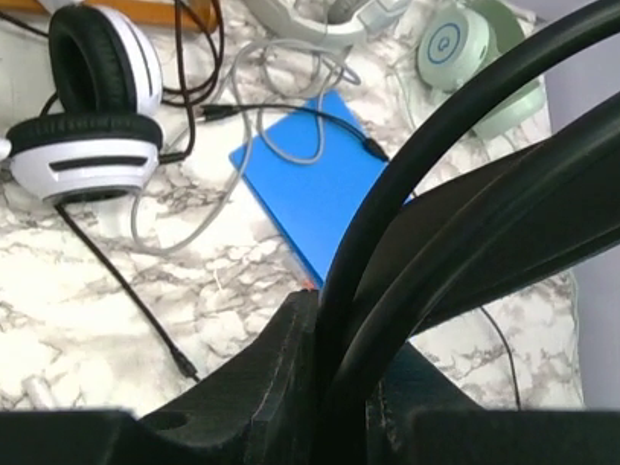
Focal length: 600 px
closer one (pixel 137,389, pixel 323,84): pixel 137,389
camera range to pixel 326,229 (centimetres): 61
3D distance between pixel 220,287 and pixel 323,84 (centimetres): 25
pixel 130,60 depth (centimetres): 43
farther item, pixel 58,171 vs pixel 220,287: pixel 220,287
pixel 150,433 depth value (centimetres): 4
